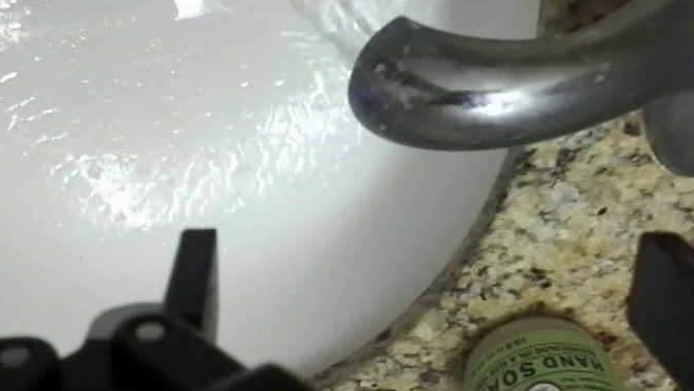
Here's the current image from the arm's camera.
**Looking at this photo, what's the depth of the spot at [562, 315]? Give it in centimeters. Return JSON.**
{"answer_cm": 37.3}

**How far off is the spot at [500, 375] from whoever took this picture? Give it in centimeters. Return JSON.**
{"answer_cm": 34.6}

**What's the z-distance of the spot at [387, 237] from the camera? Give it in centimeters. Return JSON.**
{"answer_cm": 41.0}

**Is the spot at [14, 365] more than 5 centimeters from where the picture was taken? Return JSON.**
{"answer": true}

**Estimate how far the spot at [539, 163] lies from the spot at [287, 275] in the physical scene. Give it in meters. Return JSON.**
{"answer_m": 0.170}

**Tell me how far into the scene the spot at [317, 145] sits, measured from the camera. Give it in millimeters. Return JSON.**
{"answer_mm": 454}

